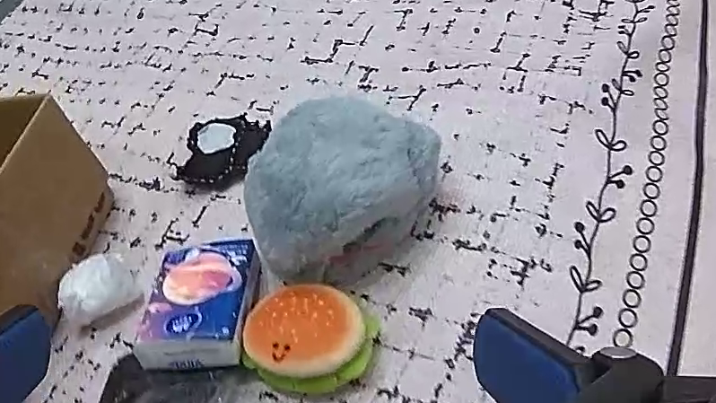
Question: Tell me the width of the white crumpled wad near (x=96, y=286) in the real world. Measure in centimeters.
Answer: Side to side, the width of the white crumpled wad near (x=96, y=286) is about 5 cm.

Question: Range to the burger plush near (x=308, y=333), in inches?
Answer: The burger plush near (x=308, y=333) lies at roughly 11 in from the camera.

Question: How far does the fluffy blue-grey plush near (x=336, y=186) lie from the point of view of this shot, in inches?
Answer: From the lens, the fluffy blue-grey plush near (x=336, y=186) is about 11 in away.

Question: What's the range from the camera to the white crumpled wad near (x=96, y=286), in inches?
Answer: In this image, the depth of the white crumpled wad near (x=96, y=286) is roughly 14 in.

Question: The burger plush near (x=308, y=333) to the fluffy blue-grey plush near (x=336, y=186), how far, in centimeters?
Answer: Straight-line distance, the burger plush near (x=308, y=333) to the fluffy blue-grey plush near (x=336, y=186): 6 cm.

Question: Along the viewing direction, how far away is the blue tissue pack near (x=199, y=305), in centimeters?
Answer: Measured from the camera, the blue tissue pack near (x=199, y=305) is 31 cm away.

